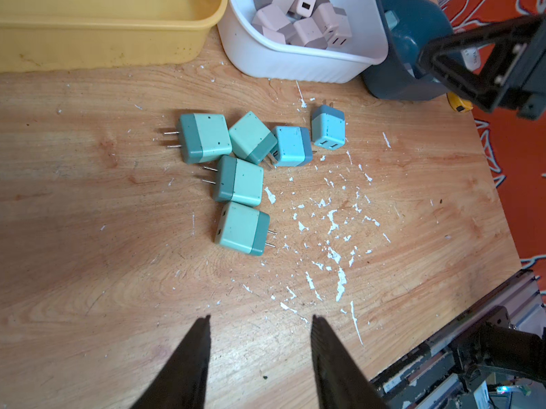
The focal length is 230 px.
Operator: Need the closer of the spot at (95, 280) and the spot at (270, 374) to the camera.
Robot: The spot at (95, 280)
Operator: how far between the spot at (95, 280) and the spot at (92, 30)
Roughly is fine.
Robot: About 18 cm
Operator: Tell me how far into the scene the spot at (263, 58) sits, measured from the camera. Roughly is fine.
Robot: About 25 cm
Operator: Find the distance between the spot at (103, 175) and the spot at (270, 374). Roughly is fine.
Robot: About 24 cm
Operator: Give me the range from the camera to the spot at (92, 30). Roughly is fine.
Robot: About 15 cm
Operator: Let me know the depth of the spot at (103, 175). Roughly is fine.
Robot: About 19 cm
